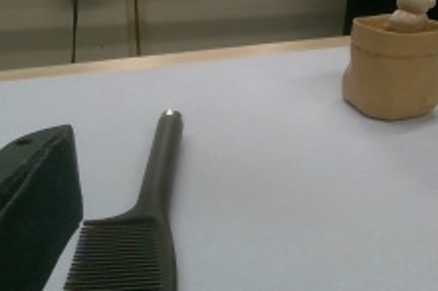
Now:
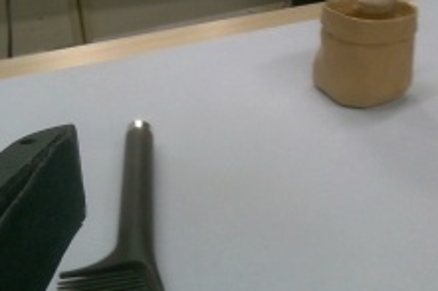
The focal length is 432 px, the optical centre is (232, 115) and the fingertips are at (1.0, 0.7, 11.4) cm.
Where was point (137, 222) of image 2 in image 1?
[158, 189]
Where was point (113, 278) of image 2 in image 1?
[131, 230]
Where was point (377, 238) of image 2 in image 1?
[385, 229]
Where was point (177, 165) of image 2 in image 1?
[202, 154]
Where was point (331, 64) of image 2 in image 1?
[359, 76]
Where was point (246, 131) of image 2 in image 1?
[272, 132]
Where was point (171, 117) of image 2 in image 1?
[203, 116]
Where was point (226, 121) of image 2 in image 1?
[254, 122]
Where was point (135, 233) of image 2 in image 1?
[155, 197]
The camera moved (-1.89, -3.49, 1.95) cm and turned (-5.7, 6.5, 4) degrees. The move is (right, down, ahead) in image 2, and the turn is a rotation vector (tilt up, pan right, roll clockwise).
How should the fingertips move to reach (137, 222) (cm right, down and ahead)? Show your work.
Same point in image 1: (158, 189)
Lens distortion: small
With the camera's turn undone = (158, 189) rotated by (5.7, -6.5, -4) degrees = (112, 153)
Disparity in y = 153 - 222 = -69 px
Pixels from centre = 153 - 115 = 38 px
Depth = (focal length * move down - pixels from centre * move ahead) / disparity = (432 * (-3.49) - 38 * 1.95) / (-69) = (-1507.68 - 74.1) / (-69) = -1581.78 / (-69) = 22.9 cm
Right of the camera = (x - centre x) * depth / focal length = (137 - 232) * 22.9 / 432 = -5.0 cm
Down from the camera = (y - centre y) * depth / focal length = (222 - 115) * 22.9 / 432 = 5.7 cm
Offset = (right, down, depth) - fingertips = (-5.0, 5.7, 22.9) - (1.0, 0.7, 11.4) = (-6.0, 5.0, 11.5) cm
Between the fingers? no
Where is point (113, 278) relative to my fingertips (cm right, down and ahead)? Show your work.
Same point in image 1: (131, 230)
Lens distortion: small
With the camera's turn undone = (131, 230) rotated by (5.7, -6.5, -4) degrees = (88, 196)
Disparity in y = 196 - 278 = -82 px
Pixels from centre = 196 - 115 = 81 px
Depth = (focal length * move down - pixels from centre * move ahead) / disparity = (432 * (-3.49) - 81 * 1.95) / (-82) = (-1507.68 - 157.95) / (-82) = -1665.63 / (-82) = 20.3 cm
Right of the camera = (x - centre x) * depth / focal length = (113 - 232) * 20.3 / 432 = -5.6 cm
Down from the camera = (y - centre y) * depth / focal length = (278 - 115) * 20.3 / 432 = 7.7 cm
Offset = (right, down, depth) - fingertips = (-5.6, 7.7, 20.3) - (1.0, 0.7, 11.4) = (-6.6, 7.0, 8.9) cm
Between the fingers? no
